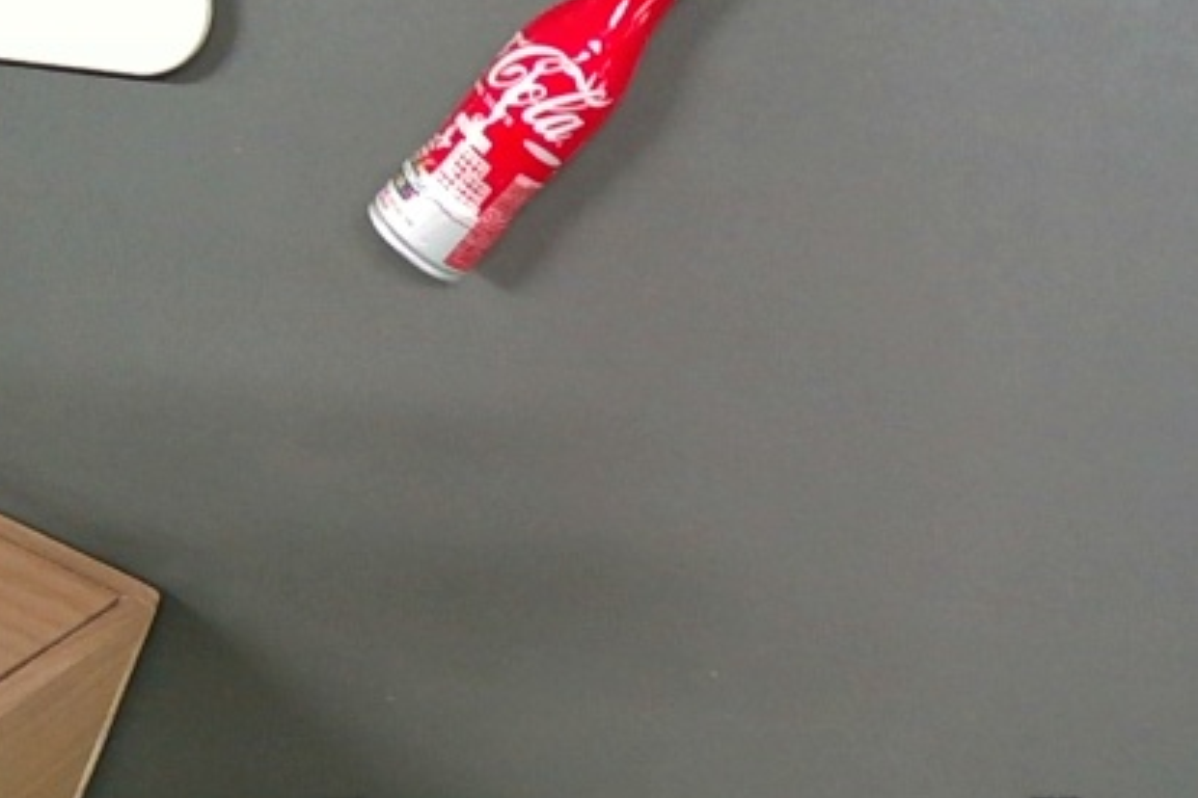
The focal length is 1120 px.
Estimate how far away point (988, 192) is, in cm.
53.1
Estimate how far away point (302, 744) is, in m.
0.620
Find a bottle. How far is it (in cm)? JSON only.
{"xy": [548, 91], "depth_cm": 46.0}
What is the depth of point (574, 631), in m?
0.597
